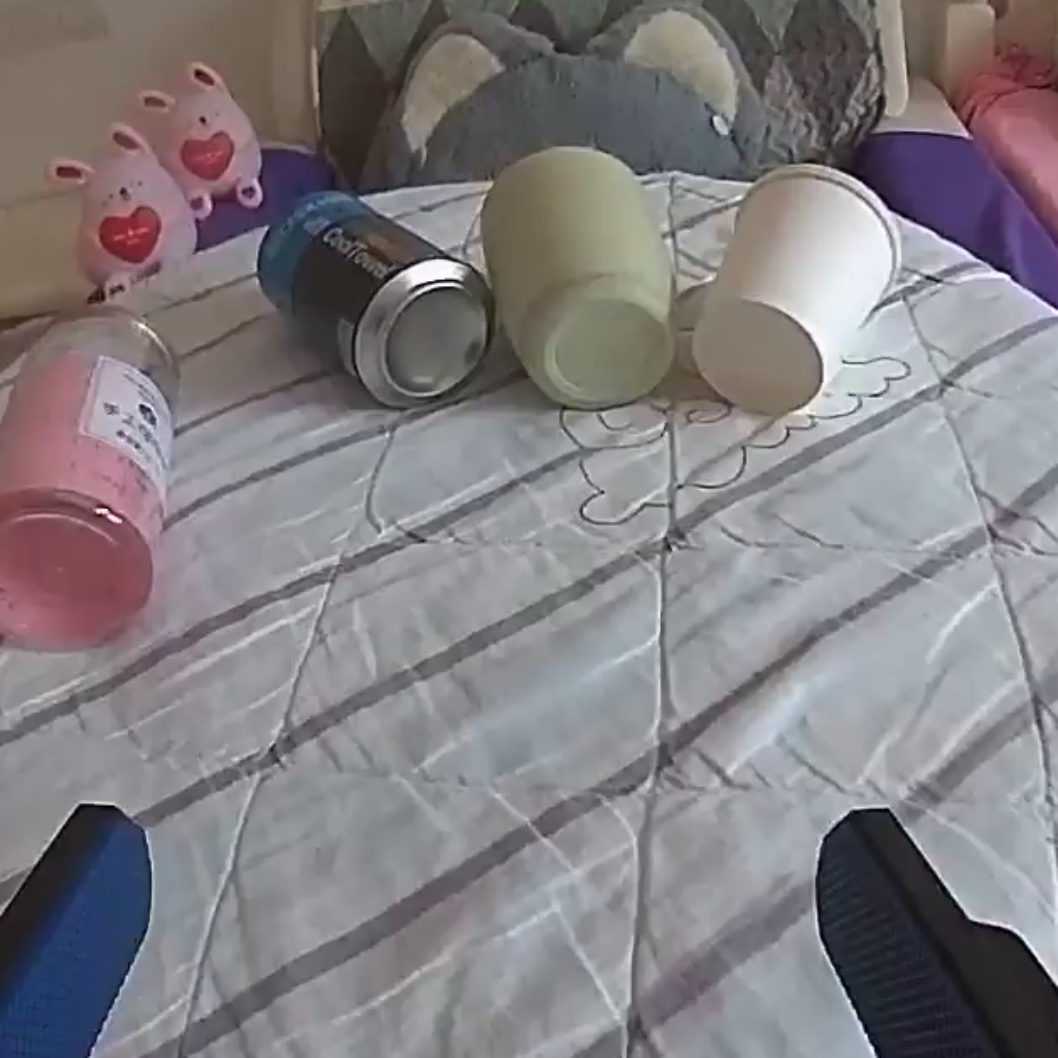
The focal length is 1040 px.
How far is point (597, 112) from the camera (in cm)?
98.5
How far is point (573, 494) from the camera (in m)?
0.362
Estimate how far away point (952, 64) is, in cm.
112.0
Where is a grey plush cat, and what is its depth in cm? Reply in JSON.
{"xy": [662, 95], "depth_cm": 98.4}
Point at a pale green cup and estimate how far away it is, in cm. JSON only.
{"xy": [578, 261], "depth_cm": 37.7}
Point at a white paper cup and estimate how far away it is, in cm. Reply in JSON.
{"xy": [812, 253], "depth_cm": 36.9}
